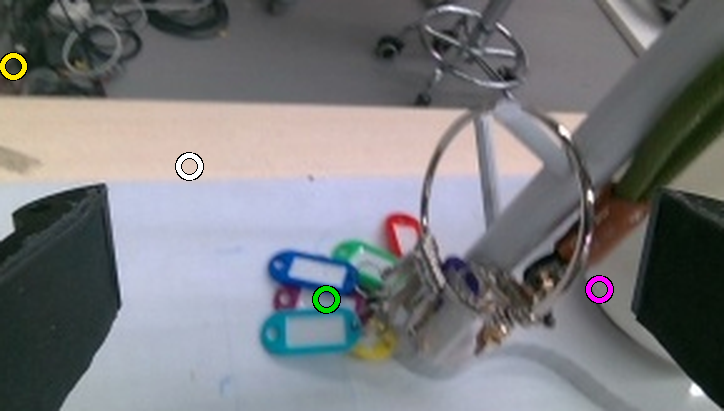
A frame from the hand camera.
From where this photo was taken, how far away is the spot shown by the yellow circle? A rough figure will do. 106 centimetres
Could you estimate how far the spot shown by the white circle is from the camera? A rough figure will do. 33 centimetres
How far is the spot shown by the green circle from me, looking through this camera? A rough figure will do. 28 centimetres
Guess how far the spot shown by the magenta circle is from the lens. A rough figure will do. 30 centimetres
